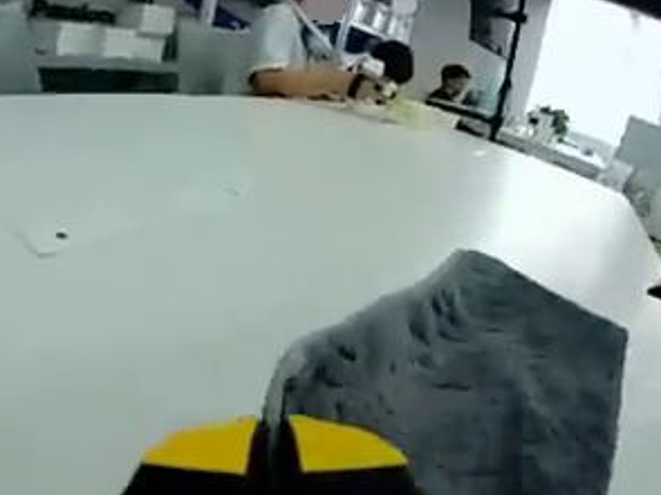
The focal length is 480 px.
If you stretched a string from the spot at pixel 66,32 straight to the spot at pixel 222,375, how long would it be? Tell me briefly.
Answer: Looks like 2186mm.
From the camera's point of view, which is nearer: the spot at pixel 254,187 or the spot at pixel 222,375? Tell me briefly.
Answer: Going with the spot at pixel 222,375.
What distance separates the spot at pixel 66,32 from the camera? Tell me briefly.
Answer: 1784mm.
